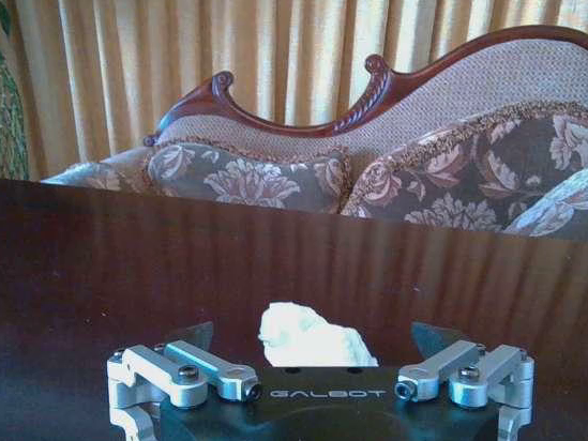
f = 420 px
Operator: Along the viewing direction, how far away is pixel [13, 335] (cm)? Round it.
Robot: It's about 24 cm away.
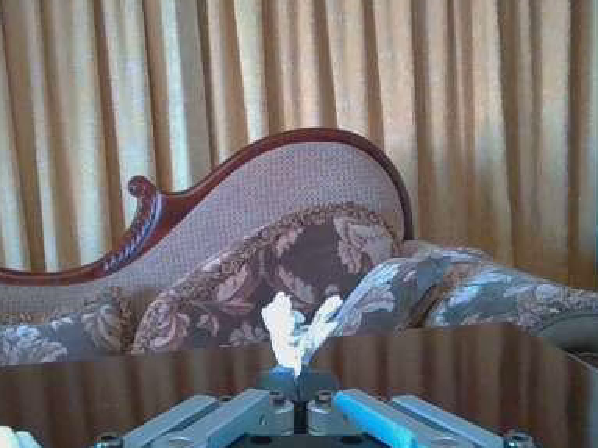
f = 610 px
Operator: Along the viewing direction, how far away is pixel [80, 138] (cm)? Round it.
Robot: It's about 224 cm away.
